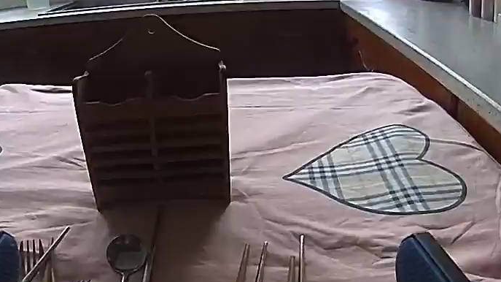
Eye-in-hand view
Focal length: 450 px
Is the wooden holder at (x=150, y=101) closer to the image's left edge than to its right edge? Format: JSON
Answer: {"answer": "yes"}
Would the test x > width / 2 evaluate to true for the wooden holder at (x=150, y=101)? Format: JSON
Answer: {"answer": "no"}
